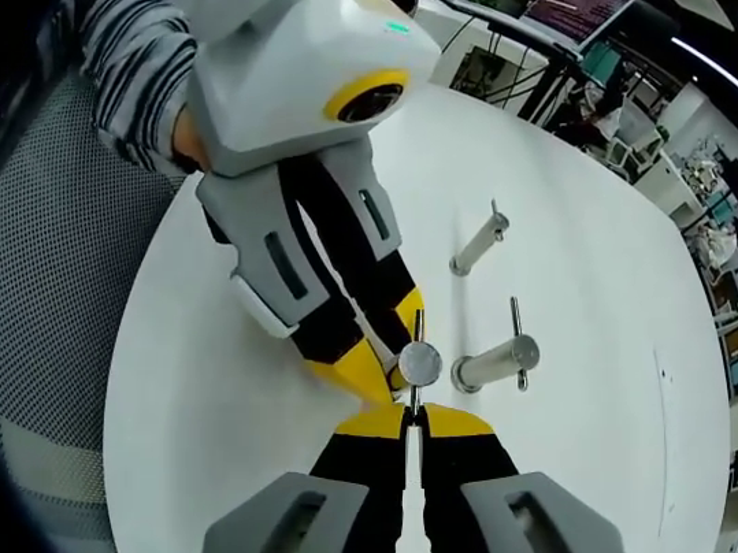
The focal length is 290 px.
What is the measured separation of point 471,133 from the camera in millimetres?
350

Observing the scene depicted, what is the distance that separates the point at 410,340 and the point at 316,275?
0.194 feet

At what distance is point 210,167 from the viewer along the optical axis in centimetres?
8.5

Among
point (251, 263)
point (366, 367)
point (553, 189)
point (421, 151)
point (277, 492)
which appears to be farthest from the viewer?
point (553, 189)

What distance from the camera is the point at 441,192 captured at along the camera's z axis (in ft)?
0.880

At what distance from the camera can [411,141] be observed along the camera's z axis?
0.991 ft

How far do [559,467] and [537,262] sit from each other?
0.643 ft

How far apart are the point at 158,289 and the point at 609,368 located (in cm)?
40.7

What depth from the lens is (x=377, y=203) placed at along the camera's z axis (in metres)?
0.137

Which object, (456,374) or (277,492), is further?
(456,374)

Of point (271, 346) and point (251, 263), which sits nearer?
point (251, 263)

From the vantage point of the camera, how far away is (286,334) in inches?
4.06

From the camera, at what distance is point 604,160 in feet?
5.242

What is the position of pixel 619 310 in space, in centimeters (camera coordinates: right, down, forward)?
(30.3, 4.1, 25.5)

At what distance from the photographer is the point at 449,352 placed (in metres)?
0.190

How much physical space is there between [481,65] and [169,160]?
8.539ft

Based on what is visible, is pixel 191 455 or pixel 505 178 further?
pixel 505 178

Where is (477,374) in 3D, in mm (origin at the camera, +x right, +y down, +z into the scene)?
(64, 59, 158)

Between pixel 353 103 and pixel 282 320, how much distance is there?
0.250 ft

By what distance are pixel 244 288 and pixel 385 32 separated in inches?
3.50

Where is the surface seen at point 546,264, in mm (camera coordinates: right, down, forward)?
(180, -12, 255)

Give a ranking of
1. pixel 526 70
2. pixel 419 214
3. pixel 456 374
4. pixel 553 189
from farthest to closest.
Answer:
pixel 526 70, pixel 553 189, pixel 419 214, pixel 456 374

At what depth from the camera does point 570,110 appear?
5.005 ft
